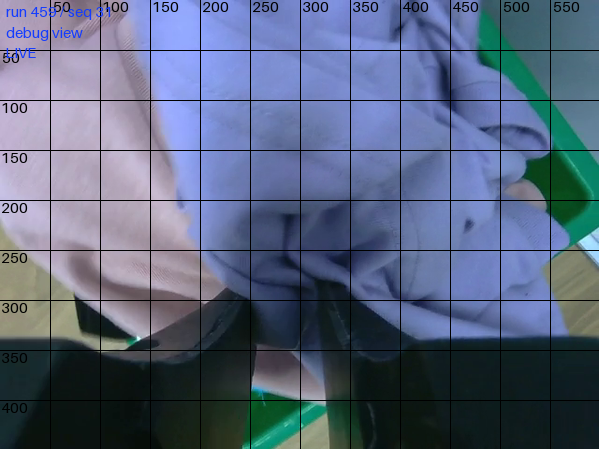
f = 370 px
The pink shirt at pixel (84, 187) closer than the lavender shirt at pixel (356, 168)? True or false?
False
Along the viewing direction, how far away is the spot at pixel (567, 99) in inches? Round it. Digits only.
9
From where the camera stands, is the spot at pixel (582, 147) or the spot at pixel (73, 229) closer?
spot at pixel (73, 229)
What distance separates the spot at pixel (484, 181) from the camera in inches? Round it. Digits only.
5
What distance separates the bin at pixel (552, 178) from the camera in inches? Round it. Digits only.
7
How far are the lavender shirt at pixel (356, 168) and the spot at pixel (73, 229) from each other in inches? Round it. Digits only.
4
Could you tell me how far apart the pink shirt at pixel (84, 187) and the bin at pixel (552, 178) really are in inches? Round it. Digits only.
8
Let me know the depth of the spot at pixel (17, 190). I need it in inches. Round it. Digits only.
5
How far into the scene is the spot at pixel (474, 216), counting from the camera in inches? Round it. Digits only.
5
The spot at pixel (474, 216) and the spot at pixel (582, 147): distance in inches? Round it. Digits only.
4
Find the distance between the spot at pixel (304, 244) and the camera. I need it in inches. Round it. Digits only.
4
